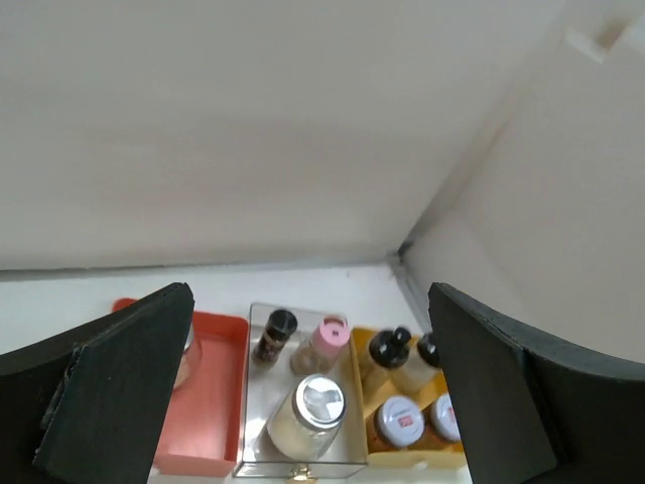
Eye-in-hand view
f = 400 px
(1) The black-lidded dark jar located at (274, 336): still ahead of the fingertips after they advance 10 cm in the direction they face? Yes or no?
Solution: yes
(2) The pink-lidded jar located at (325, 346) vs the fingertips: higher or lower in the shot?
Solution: lower
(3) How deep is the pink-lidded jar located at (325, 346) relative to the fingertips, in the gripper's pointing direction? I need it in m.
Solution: 0.16
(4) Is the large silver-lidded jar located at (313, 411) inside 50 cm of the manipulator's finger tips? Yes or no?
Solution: yes
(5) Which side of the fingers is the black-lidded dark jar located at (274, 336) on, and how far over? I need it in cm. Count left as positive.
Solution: 6
